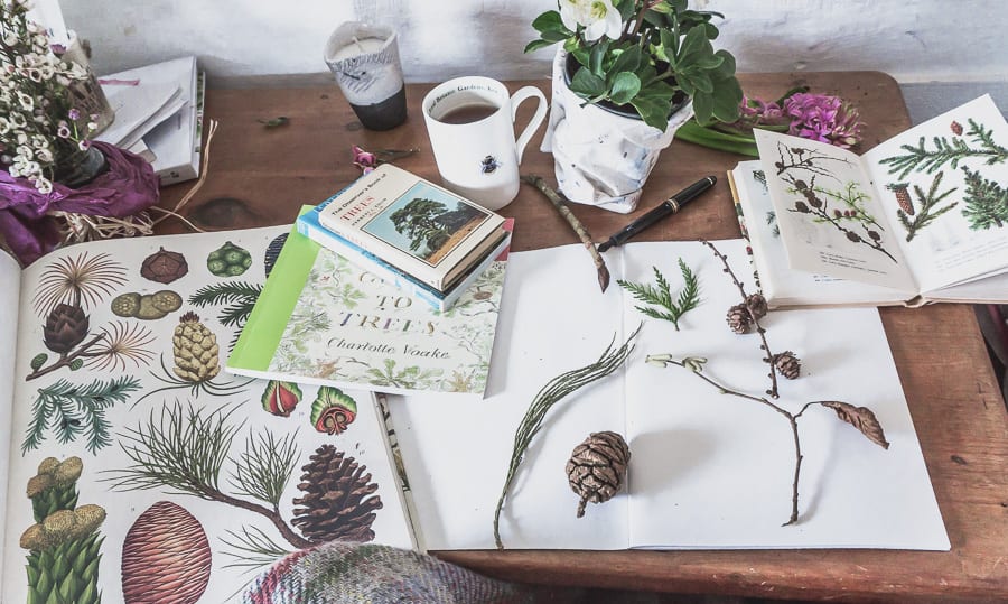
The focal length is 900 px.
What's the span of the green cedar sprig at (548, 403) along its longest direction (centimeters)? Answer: around 18.1 centimeters
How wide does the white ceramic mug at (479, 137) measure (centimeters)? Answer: The white ceramic mug at (479, 137): about 10.7 centimeters.
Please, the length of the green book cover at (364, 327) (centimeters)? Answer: around 18.1 centimeters
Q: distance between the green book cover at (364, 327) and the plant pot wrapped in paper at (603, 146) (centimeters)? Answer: Estimated: 22.8 centimeters.
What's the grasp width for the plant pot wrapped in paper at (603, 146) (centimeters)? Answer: 12.0 centimeters, roughly.
